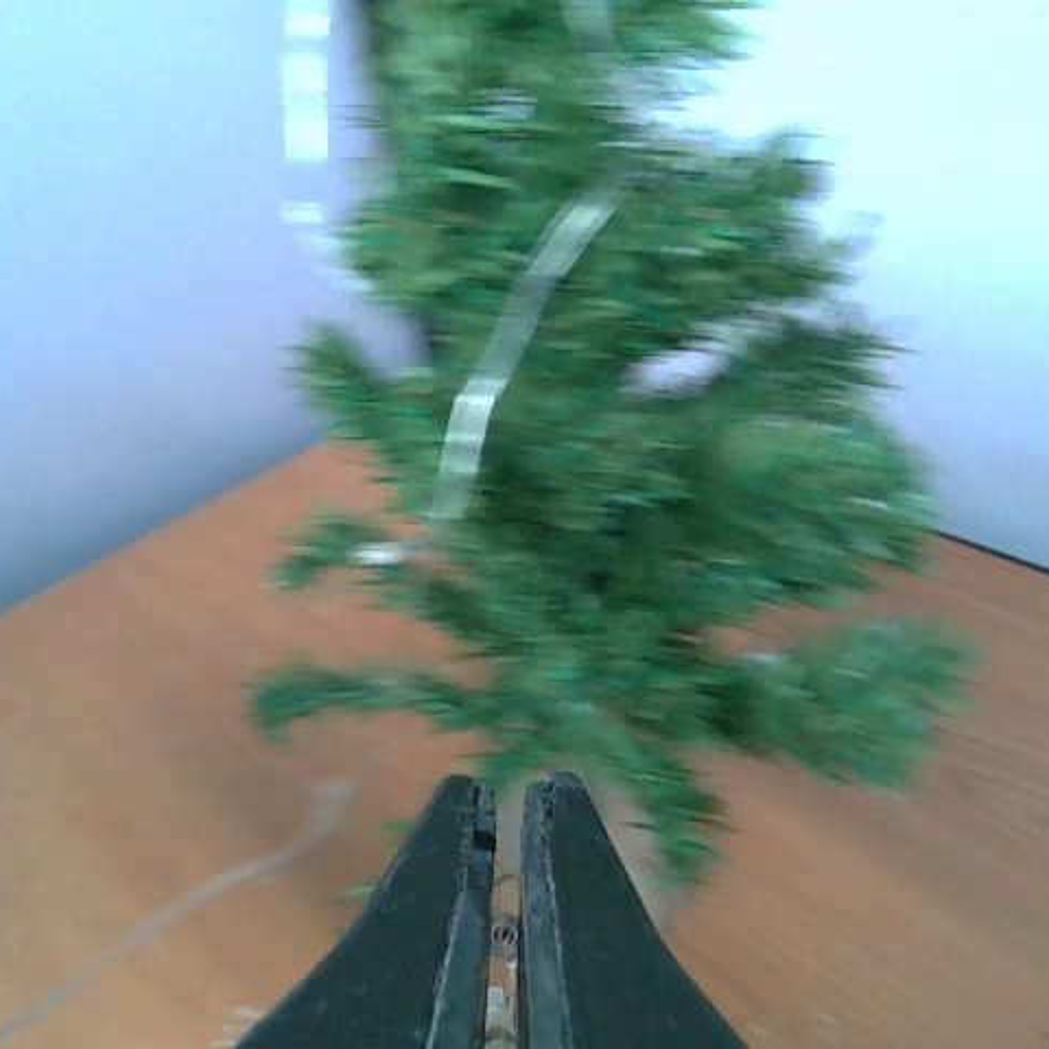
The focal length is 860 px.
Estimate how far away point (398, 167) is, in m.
0.222
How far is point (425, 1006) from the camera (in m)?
0.052
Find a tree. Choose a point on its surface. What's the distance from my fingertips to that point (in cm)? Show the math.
Where the fingertips would meet: at (515, 812), depth ≈ 9.6 cm
Tree: at (728, 479), depth ≈ 24.7 cm
Forward = object depth - fingertip depth = 24.7 - 9.6 = 15.1 cm
Right of the fingertips ≈ 6.4 cm
Down from the fingertips ≈ -4.4 cm
Distance = √(forward² + right² + down²) = √(15.1² + 6.4² + (-4.4)²) = 17.0 cm
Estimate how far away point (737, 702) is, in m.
0.260
